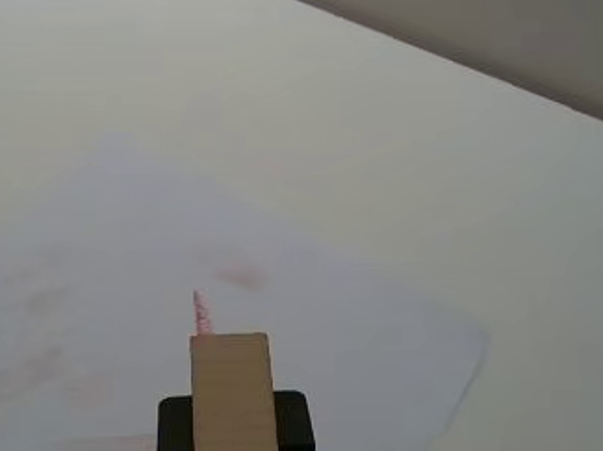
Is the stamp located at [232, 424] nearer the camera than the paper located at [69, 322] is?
yes
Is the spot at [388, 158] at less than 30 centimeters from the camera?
no
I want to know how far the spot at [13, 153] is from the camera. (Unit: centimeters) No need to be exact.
about 35 centimeters
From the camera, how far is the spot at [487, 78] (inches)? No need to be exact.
about 17 inches
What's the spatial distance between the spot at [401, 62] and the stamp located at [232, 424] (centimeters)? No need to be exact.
about 30 centimeters
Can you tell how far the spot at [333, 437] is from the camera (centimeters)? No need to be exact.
about 29 centimeters
